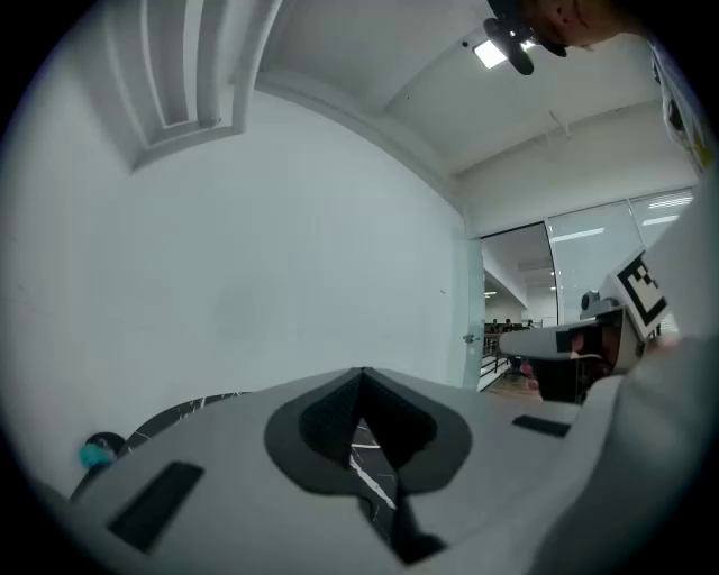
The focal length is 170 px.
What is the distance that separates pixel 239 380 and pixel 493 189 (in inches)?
117.27

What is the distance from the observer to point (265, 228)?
27.72 inches

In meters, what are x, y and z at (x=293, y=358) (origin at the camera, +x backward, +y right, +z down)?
(-0.721, -0.310, 0.323)

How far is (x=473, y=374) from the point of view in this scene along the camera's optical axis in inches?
65.08

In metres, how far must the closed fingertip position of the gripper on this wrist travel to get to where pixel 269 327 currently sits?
0.713

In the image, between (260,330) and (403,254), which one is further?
(403,254)

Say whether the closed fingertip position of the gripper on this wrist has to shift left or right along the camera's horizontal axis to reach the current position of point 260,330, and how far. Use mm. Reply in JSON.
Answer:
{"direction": "left", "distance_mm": 443}

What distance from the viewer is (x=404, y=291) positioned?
1153mm

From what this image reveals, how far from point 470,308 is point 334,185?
70.78 inches

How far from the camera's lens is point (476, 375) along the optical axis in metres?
1.698

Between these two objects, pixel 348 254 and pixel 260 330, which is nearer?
pixel 260 330

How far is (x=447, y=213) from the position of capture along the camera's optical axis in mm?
1665

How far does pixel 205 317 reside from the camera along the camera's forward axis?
53.8cm

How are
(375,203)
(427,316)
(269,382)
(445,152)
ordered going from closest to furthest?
(269,382) → (375,203) → (427,316) → (445,152)

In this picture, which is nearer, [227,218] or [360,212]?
[227,218]

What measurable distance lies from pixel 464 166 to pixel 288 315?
8.859 ft

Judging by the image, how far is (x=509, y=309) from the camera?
3443 millimetres

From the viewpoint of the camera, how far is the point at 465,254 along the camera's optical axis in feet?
5.861

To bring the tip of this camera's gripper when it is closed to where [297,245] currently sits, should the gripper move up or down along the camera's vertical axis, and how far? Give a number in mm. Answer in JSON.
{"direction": "up", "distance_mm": 266}

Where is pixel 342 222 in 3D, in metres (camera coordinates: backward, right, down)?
(-0.930, -0.108, -0.380)

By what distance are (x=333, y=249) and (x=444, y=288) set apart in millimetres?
1075

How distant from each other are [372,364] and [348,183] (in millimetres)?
1133

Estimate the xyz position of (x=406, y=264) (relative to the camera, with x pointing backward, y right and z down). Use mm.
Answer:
(-1188, 324, -177)

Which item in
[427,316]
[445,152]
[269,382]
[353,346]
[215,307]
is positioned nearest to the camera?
[215,307]

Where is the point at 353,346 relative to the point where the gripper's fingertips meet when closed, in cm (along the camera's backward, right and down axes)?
(-78.7, -5.0, 26.1)

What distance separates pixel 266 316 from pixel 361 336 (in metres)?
0.503

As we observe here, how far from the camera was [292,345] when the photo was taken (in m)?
0.727
